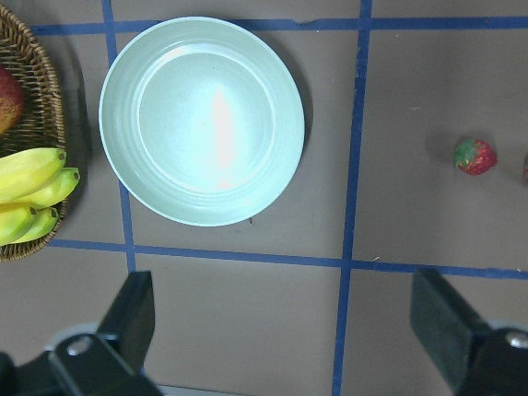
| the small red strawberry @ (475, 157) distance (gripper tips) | 28.5 centimeters |
